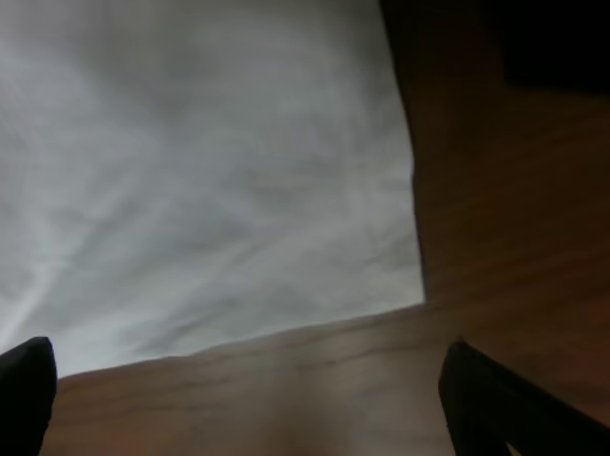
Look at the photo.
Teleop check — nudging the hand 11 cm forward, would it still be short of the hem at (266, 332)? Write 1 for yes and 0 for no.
0
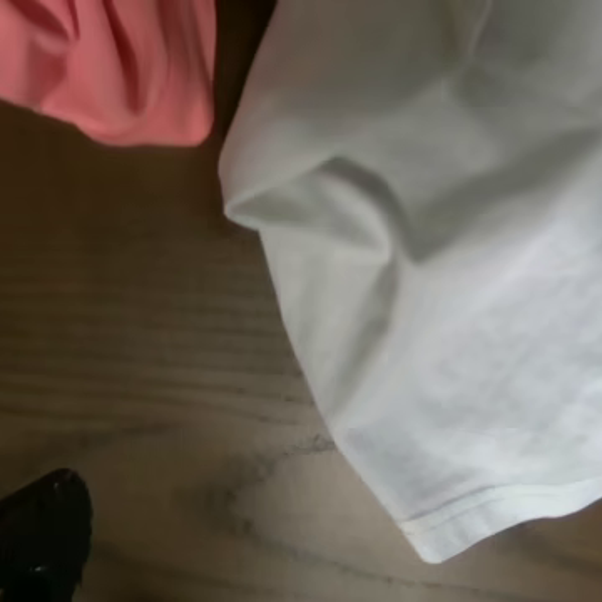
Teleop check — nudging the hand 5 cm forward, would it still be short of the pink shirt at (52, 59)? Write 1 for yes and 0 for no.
1
